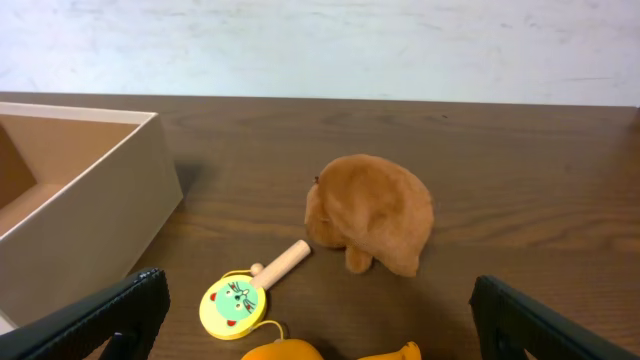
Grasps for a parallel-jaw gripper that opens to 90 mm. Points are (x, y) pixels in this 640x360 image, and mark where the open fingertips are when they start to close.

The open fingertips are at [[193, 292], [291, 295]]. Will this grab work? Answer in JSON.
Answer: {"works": true}

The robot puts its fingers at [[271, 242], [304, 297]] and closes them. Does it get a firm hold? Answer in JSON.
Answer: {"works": true}

